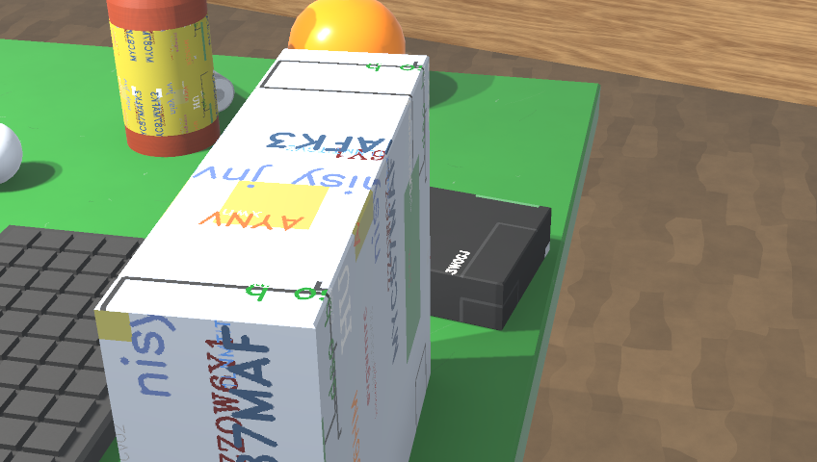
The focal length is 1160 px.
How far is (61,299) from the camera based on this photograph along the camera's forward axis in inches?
22.45

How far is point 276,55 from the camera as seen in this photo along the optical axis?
10.817 ft

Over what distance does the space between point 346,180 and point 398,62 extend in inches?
4.07

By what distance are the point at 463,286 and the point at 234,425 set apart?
26.1 cm

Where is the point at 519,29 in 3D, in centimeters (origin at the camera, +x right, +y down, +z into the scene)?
(31.1, -56.4, 322.8)

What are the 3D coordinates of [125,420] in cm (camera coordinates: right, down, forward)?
(-7.9, 5.3, 32.3)

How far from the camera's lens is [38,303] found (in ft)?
1.862

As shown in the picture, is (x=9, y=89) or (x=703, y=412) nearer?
(x=9, y=89)

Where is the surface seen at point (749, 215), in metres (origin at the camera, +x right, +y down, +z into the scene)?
(0.720, -0.034, 2.443)

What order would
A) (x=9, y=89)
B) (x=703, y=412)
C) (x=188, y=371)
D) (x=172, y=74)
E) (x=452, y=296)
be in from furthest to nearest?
1. (x=703, y=412)
2. (x=9, y=89)
3. (x=172, y=74)
4. (x=452, y=296)
5. (x=188, y=371)

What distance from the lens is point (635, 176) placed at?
2.606 m

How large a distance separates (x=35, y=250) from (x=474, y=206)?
0.235 metres

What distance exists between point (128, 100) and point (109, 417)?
29.6cm

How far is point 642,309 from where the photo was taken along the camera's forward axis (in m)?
2.136

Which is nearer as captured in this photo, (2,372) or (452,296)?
(2,372)

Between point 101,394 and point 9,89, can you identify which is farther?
point 9,89

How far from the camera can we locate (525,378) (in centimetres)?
53.7

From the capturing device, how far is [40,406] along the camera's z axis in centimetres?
49.7

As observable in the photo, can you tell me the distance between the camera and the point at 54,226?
0.670 meters

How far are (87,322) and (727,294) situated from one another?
5.887 ft

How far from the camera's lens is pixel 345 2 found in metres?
0.781

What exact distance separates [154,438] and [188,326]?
4.2cm

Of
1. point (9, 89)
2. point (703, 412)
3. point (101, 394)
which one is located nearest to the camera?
point (101, 394)
